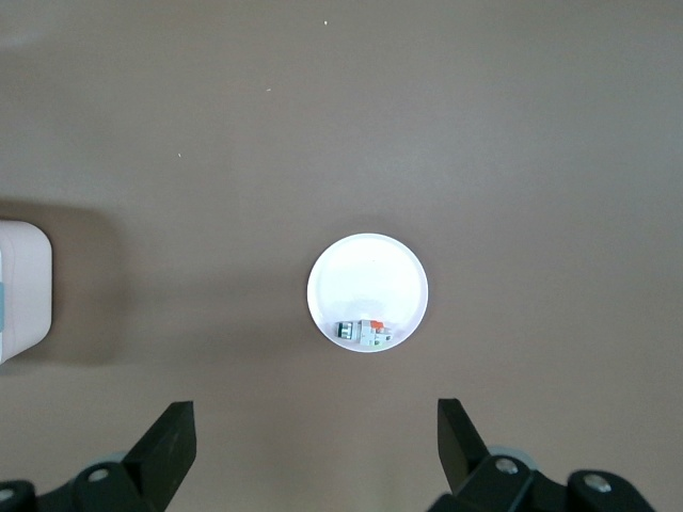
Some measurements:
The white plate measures 18 cm across.
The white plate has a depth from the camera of 64 cm.
